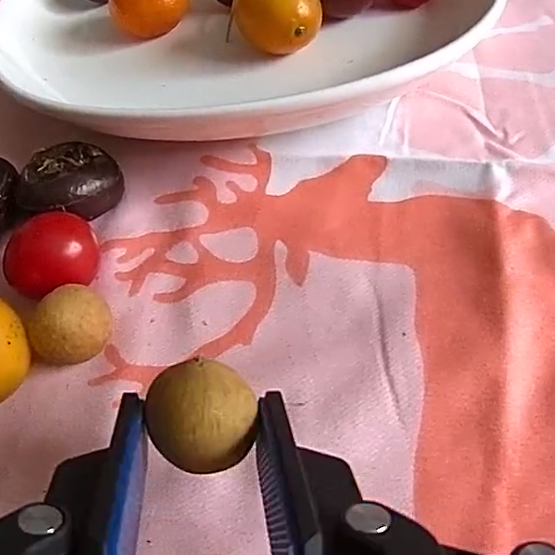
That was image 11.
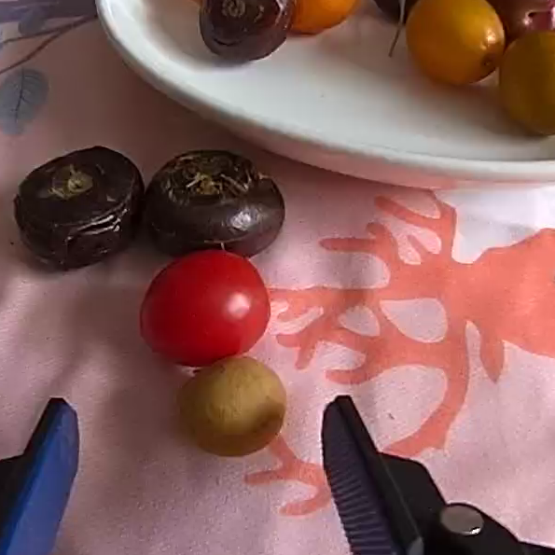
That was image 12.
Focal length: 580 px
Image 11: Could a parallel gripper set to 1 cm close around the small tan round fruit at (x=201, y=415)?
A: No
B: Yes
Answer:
A
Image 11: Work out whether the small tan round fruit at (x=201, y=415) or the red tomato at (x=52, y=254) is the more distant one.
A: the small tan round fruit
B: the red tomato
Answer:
B
